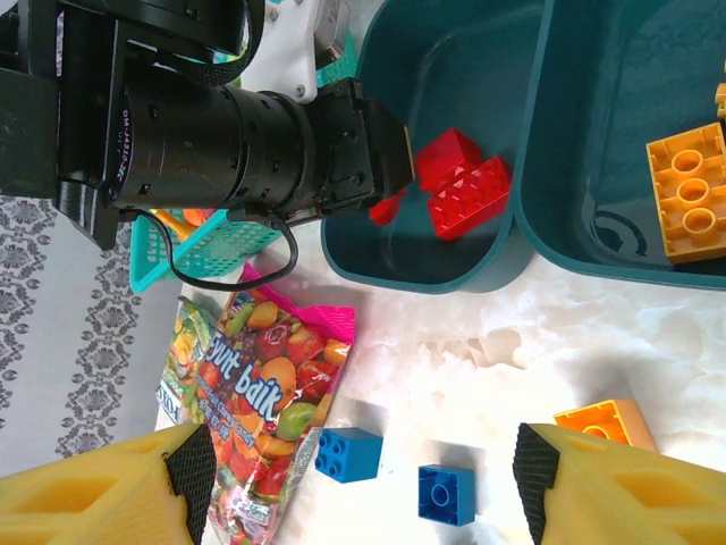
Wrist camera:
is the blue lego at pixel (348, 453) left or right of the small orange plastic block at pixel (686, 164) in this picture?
left
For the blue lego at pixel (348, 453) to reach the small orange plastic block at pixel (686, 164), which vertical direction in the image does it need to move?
up
